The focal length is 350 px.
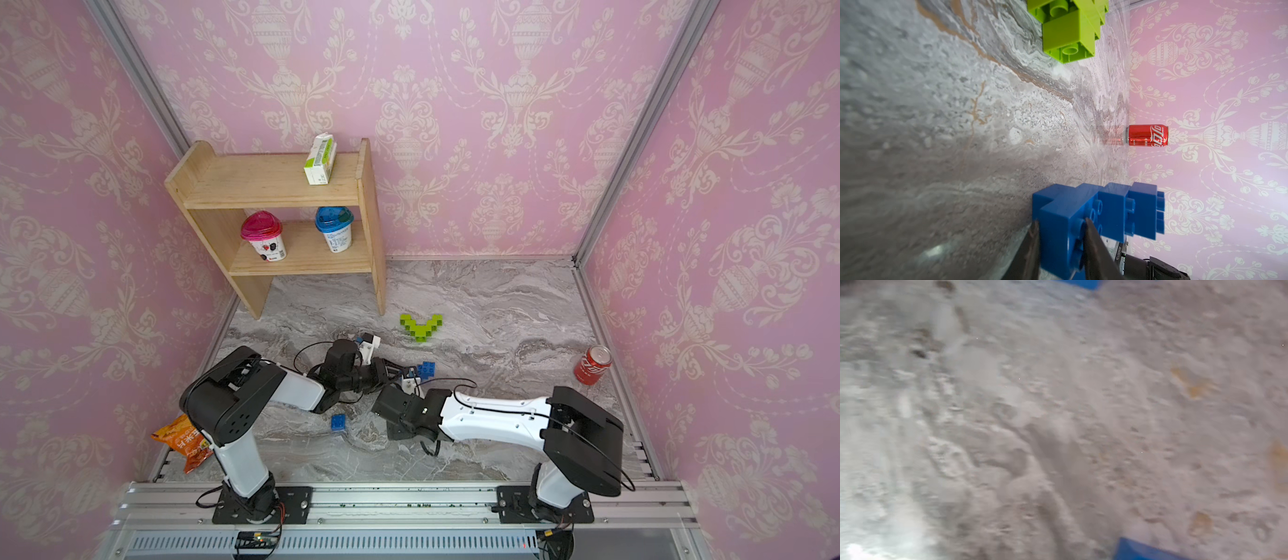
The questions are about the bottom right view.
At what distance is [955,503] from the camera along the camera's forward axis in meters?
0.132

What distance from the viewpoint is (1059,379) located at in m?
0.137

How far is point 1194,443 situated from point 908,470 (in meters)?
0.108

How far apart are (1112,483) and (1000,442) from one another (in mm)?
45

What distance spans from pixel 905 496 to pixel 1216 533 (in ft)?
0.388

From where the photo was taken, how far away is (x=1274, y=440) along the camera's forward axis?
144 mm

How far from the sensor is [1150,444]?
140mm

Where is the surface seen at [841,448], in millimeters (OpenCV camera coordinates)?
(-92, 10, 128)

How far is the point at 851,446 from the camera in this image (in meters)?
0.128

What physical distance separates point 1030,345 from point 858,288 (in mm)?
72

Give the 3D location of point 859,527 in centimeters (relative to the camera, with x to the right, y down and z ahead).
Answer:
(-8.4, 4.1, 12.7)

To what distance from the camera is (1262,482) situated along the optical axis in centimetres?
14.3

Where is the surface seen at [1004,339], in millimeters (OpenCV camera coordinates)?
(-24, -28, 136)

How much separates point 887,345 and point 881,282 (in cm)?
2.3

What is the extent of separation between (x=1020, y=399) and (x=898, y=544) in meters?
0.074

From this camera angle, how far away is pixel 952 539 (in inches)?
5.17

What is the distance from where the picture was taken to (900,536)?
0.129m

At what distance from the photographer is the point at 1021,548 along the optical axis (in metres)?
0.134
